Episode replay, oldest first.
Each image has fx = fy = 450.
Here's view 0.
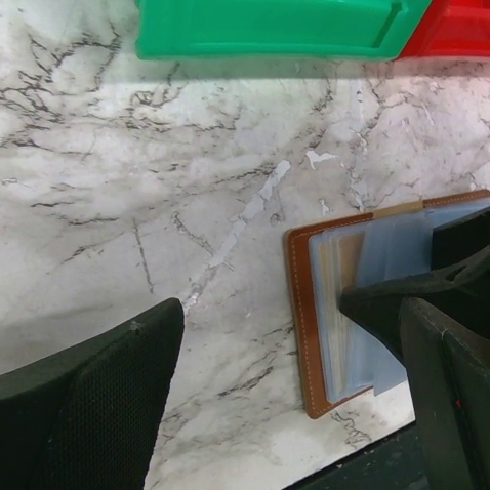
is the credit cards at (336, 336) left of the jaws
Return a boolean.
false
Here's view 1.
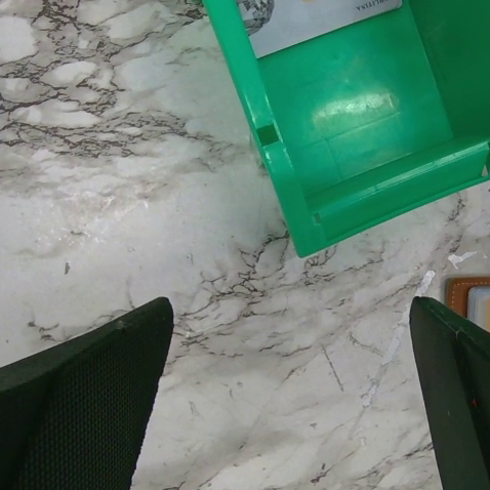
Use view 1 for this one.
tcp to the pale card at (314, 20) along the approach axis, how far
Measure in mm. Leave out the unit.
159
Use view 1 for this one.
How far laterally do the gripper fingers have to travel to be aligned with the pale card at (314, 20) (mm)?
right by 10
